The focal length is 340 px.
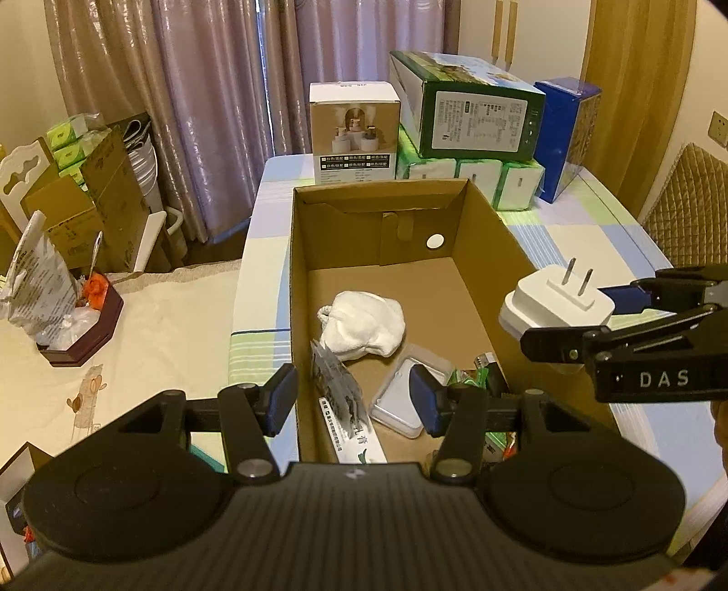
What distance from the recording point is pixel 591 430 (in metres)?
0.063

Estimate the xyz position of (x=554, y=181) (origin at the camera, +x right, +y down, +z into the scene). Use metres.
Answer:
(0.383, -0.206, 0.550)

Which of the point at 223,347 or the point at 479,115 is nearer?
the point at 479,115

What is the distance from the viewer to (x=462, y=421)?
77mm

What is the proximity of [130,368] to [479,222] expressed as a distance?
30.15 inches

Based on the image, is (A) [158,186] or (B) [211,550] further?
(A) [158,186]

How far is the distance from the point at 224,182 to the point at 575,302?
5.445ft

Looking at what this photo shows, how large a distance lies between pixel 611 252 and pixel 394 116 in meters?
0.452

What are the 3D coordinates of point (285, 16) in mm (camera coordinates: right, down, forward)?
(-273, -1066, 997)

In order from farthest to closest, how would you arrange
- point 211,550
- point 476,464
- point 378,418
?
point 378,418 > point 476,464 > point 211,550

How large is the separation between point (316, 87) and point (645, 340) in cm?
53.6

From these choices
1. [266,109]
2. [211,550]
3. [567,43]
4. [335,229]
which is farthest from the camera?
[266,109]

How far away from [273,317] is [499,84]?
0.458 m

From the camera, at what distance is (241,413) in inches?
3.20

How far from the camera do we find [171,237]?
1.350 m

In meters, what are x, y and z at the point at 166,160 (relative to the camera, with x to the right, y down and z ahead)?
(-0.863, -0.583, 1.304)

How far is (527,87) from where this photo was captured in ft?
1.365

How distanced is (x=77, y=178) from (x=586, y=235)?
1.224 metres

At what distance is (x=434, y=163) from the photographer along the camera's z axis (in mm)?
484

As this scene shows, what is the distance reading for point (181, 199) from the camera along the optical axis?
147.3cm

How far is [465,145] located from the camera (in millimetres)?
471

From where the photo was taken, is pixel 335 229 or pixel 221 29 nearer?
pixel 335 229

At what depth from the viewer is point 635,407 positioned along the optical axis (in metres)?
0.297
